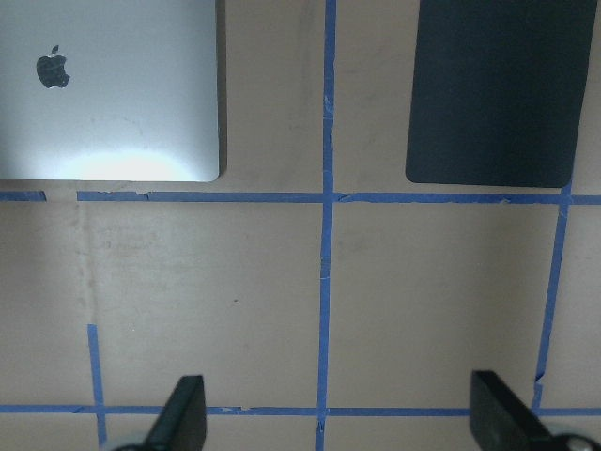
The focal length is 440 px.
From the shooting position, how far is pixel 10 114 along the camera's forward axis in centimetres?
41.3

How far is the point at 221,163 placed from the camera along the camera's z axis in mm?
428

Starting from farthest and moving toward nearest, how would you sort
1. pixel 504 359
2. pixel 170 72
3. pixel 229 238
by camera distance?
pixel 504 359, pixel 229 238, pixel 170 72

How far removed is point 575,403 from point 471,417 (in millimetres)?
442

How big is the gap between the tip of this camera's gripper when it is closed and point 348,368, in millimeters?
332

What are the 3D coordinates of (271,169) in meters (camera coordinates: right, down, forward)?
(-0.030, -0.055, 0.430)

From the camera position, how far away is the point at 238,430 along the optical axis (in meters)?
0.490

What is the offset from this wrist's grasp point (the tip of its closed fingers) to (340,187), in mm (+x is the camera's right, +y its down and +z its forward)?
(26, -95, 274)

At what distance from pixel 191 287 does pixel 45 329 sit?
165 mm

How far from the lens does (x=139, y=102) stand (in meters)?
0.412

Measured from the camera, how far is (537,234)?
0.444 m

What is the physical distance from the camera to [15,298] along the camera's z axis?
0.457 metres

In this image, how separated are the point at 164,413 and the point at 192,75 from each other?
13.84 inches

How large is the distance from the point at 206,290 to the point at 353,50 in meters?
0.279

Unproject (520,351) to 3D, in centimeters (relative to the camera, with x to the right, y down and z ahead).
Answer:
(23.6, 13.7, 47.2)

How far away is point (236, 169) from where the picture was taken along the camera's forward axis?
43.0cm

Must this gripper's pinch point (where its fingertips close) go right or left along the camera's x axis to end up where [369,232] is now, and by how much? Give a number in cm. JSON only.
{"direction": "right", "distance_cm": 5.6}

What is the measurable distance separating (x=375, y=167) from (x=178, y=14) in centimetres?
23.1

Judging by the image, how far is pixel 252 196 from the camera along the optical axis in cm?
43.6

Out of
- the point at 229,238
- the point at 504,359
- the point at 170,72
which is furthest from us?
the point at 504,359

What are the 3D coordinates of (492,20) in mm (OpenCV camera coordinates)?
(175, -189, 401)

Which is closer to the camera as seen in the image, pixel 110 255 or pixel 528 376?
pixel 110 255

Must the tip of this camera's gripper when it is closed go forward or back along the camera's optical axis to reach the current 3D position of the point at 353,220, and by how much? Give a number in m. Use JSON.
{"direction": "forward", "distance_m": 0.281}

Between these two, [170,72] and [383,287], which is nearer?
[170,72]

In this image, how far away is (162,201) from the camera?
0.436 meters

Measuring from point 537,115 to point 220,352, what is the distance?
40.0 centimetres

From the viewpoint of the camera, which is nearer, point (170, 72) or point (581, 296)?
point (170, 72)
